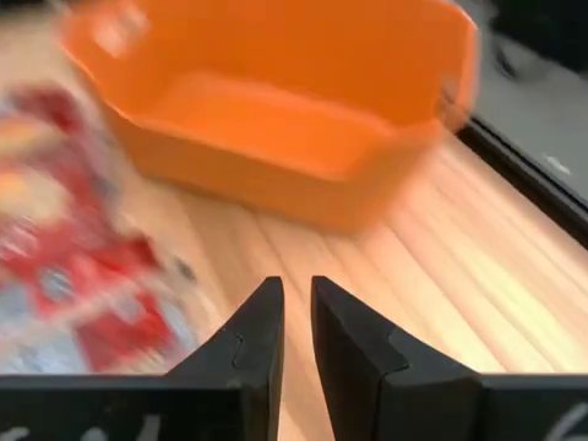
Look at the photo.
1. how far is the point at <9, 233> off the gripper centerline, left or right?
20.2 cm left.
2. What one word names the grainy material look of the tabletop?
Wood
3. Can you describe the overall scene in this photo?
A black two-fingered gripper reaches in from the bottom of the view over a light wooden surface. An open orange bin sits near the top, and some red and whitish packaging-like items lie on the left. Most of the scene is blurry.
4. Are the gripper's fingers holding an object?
No, they're empty.
